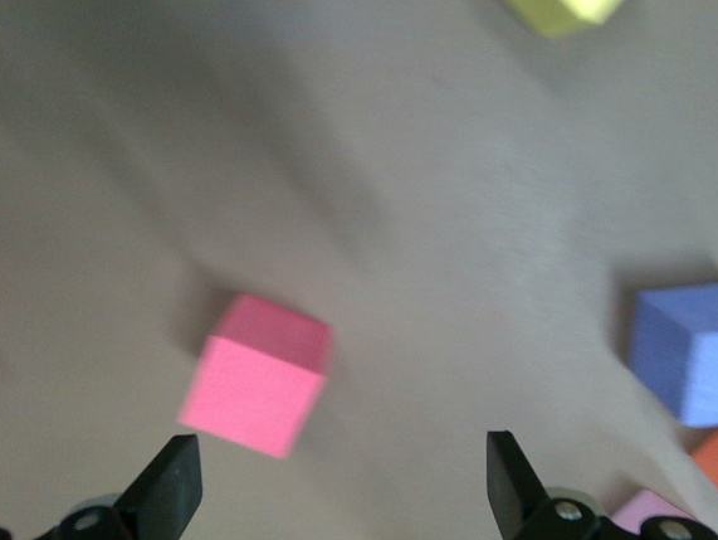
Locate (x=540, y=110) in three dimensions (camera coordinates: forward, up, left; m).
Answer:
(0.264, 0.089, -0.101)

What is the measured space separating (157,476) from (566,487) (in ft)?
1.058

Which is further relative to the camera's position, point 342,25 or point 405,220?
point 405,220

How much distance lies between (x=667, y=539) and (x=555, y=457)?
0.277 metres

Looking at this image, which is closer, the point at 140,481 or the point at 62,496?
the point at 140,481

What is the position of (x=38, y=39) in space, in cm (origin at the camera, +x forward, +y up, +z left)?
(25.9, 12.2, 16.9)

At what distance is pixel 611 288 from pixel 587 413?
0.302ft

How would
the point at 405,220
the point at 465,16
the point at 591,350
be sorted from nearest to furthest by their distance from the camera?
the point at 465,16 → the point at 405,220 → the point at 591,350

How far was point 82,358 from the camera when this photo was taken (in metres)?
0.324

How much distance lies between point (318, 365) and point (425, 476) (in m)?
0.145

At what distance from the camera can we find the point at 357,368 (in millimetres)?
322

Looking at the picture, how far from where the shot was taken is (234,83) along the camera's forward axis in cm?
26.4

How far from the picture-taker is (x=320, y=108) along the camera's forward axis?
0.267 metres

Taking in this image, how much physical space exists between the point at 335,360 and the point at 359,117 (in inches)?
6.05

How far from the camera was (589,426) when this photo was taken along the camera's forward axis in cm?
33.3

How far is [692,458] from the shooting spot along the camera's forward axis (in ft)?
1.111

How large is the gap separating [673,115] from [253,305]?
10.42 inches

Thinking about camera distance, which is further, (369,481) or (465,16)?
(369,481)

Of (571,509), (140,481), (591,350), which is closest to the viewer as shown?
(571,509)

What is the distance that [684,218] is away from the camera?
28.3 cm

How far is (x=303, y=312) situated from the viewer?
1.017 feet

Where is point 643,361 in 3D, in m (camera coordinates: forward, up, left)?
(0.298, -0.058, -0.179)

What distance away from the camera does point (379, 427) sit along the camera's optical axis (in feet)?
1.106
